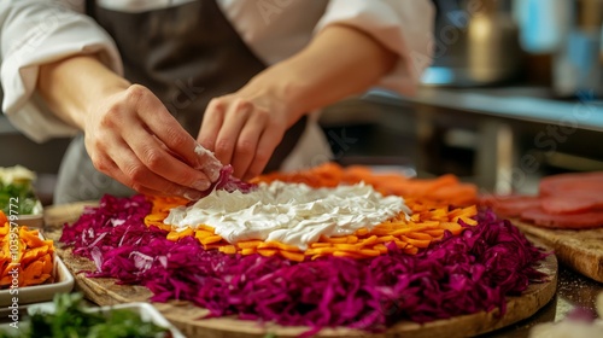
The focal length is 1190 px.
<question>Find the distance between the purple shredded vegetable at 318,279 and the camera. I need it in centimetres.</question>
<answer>Roughly 104.0 cm from the viewpoint.</answer>
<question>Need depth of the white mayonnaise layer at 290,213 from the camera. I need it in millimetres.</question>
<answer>It's about 1170 mm away.</answer>
